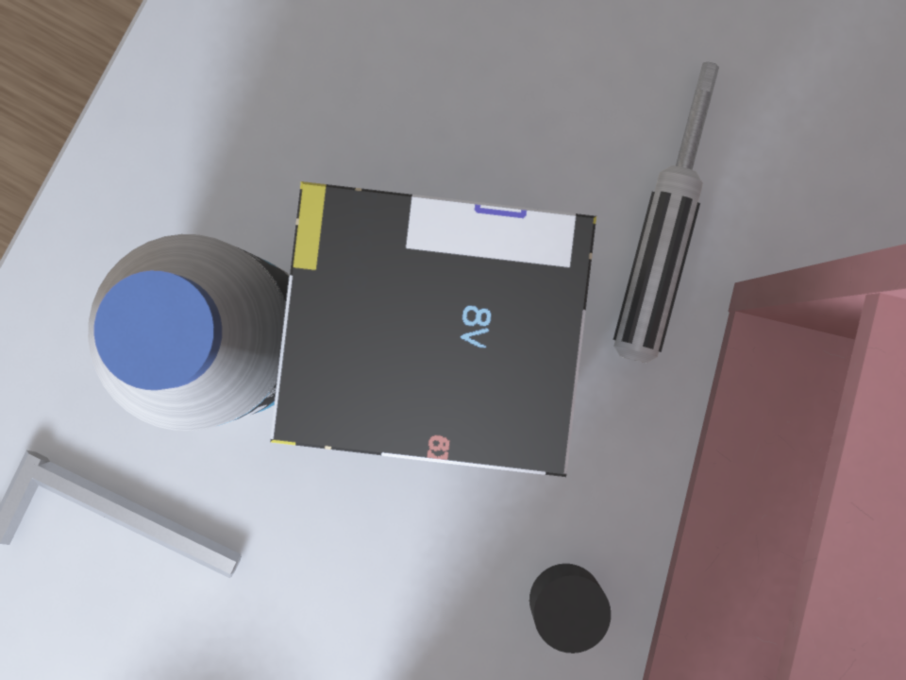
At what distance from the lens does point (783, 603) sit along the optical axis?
0.460m

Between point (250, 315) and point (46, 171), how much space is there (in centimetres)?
82.7

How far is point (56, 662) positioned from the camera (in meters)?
0.471

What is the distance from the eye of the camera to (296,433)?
1.150 ft

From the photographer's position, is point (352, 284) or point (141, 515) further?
point (141, 515)

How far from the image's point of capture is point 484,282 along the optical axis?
0.351 meters

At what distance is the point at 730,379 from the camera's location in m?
0.461

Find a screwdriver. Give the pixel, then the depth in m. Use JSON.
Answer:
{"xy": [664, 240], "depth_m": 0.455}

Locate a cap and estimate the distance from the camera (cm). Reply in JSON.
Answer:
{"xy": [569, 608], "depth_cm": 44.5}

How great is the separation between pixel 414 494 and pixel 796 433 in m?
0.134

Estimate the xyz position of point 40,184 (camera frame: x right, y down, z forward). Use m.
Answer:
(-0.347, -0.131, 1.127)

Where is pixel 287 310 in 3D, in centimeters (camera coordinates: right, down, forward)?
(-4.3, -0.8, 35.1)

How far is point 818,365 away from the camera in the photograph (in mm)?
461

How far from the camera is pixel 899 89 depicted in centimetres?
47.2

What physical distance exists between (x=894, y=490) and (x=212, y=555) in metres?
0.245

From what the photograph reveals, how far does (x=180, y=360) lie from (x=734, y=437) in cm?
20.9

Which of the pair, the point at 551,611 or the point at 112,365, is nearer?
the point at 112,365

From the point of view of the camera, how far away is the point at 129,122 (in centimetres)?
47.2
